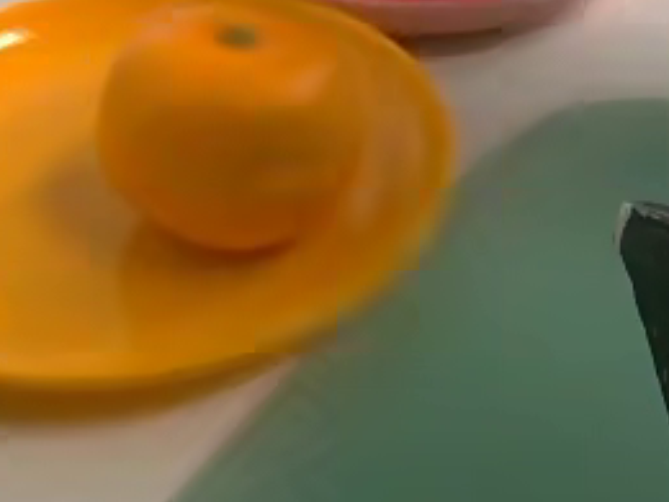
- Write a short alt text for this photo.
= A blurry close-up of a round orange fruit on an orange-yellow plate beside a green surface.
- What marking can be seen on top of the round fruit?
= A small greenish stem spot
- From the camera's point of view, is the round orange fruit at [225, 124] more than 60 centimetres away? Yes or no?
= no
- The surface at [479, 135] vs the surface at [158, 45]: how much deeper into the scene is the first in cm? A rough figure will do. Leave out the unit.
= 5
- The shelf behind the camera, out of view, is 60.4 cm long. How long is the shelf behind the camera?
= 60.4 cm
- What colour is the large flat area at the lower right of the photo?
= Muted green
